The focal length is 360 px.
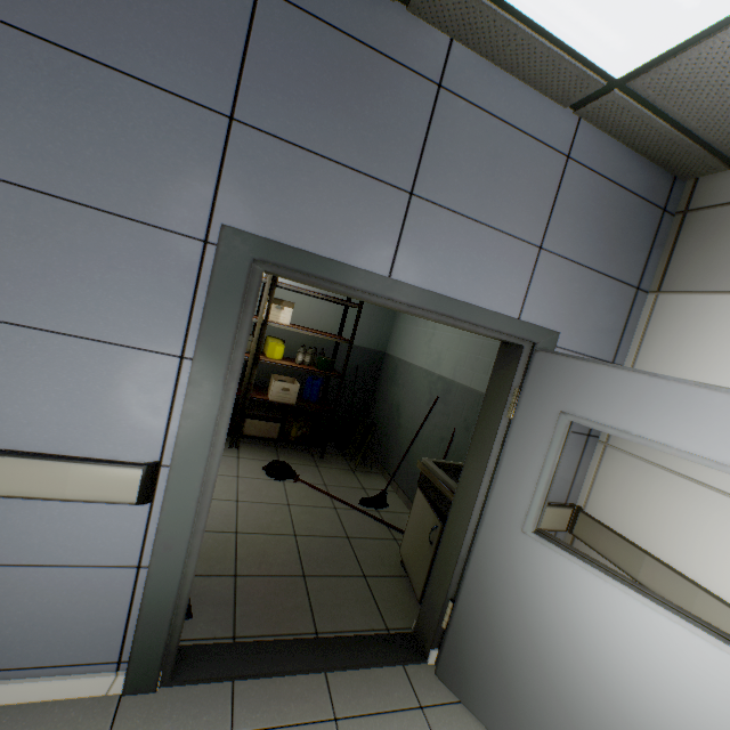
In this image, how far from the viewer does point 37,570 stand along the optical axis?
4.99ft

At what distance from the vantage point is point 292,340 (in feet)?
17.7

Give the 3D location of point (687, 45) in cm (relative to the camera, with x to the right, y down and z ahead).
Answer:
(125, -124, 141)

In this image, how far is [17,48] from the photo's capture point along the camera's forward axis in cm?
121

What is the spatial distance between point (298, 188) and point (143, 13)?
0.75 meters

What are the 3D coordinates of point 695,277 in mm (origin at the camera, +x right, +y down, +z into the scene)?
(1896, -501, 2096)

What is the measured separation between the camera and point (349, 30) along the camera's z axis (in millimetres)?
1515

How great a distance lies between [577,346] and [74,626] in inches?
115

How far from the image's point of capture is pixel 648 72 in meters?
1.56

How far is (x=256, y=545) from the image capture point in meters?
2.96

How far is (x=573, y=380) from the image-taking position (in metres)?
1.85

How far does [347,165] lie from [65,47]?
104 cm

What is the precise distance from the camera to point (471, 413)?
3.61m

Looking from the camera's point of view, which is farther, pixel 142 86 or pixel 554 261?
pixel 554 261

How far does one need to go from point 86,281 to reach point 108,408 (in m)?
0.51

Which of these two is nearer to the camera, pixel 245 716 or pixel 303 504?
pixel 245 716

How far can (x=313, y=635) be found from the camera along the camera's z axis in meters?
2.28

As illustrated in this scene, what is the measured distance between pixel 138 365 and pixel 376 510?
3208mm

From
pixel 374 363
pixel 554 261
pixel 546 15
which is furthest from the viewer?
pixel 374 363

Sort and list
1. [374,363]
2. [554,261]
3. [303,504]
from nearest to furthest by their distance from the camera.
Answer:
[554,261] → [303,504] → [374,363]

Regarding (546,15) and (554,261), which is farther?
(554,261)

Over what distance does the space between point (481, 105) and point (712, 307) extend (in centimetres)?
164

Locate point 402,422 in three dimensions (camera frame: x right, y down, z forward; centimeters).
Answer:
(50, 77, 490)
